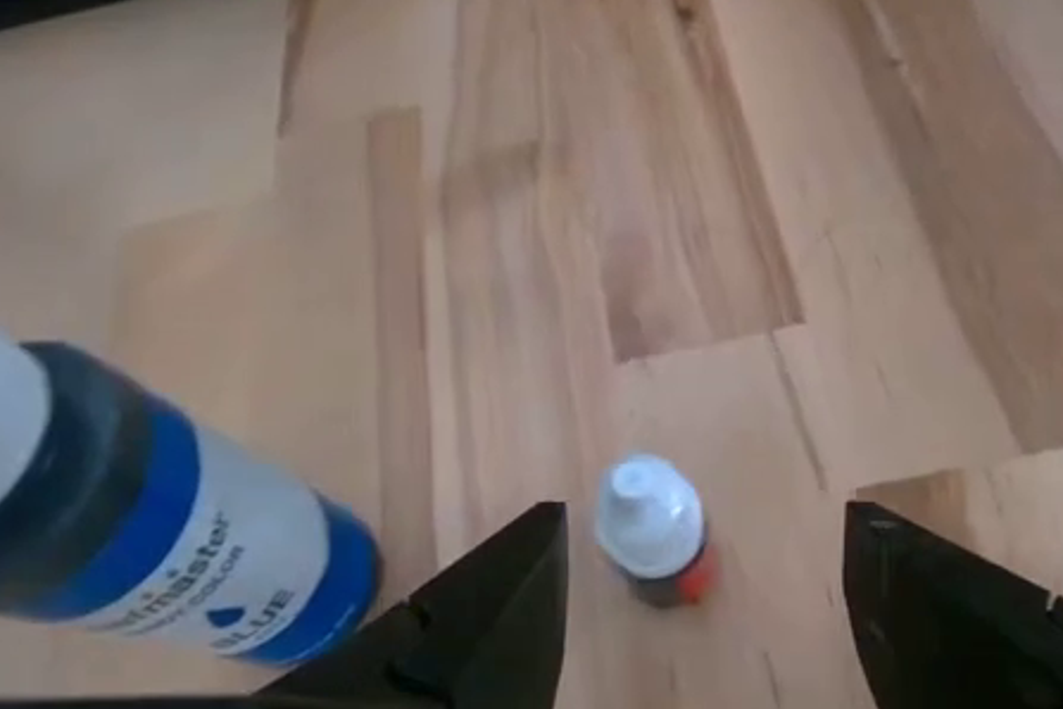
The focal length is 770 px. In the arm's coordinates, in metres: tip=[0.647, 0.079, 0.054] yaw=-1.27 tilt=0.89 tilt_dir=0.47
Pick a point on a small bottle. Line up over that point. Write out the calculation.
Small bottle: pixel (650, 534)
Where the gripper would land: (744, 610)
Gap right in the image ≈ -0.011 m
Gap up in the image ≈ 0.002 m
Image right, in the arm's axes = (cos(yaw), sin(yaw)) = (cos(-1.27), sin(-1.27)) = (0.296, -0.955)
Image up, in the arm's axes = (-sin(yaw), cos(yaw)) = (0.955, 0.296)
Move = gap right × image right + gap up × image up = -0.011 × (0.296, -0.955) + 0.002 × (0.955, 0.296) = (-0.001, 0.011) m
Target = tip + move = (0.647, 0.079) + (-0.001, 0.011) = (0.646, 0.090) m
Distance to move = √((-0.001)² + 0.011²) = 0.011 m
Lined up before the move (within 0.02 m)? 0.011 < 0.02, so yes
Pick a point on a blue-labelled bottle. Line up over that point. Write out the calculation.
Blue-labelled bottle: pixel (93, 529)
Where the gripper would land: (744, 610)
Gap right in the image ≈ -0.074 m
Gap up in the image ≈ -0.006 m (measured in the arm's xy plane; from this camera angle, the point appears above the landing spot)
Image right, in the arm's axes = (cos(yaw), sin(yaw)) = (cos(-1.27), sin(-1.27)) = (0.296, -0.955)
Image up, in the arm's axes = (-sin(yaw), cos(yaw)) = (0.955, 0.296)
Move = gap right × image right + gap up × image up = -0.074 × (0.296, -0.955) + (-0.006) × (0.955, 0.296) = (-0.028, 0.069) m
Target = tip + move = (0.647, 0.079) + (-0.028, 0.069) = (0.619, 0.148) m
Distance to move = √((-0.028)² + 0.069²) = 0.074 m
Lined up before the move (within 0.02 m)? 0.074 ≥ 0.02, so no
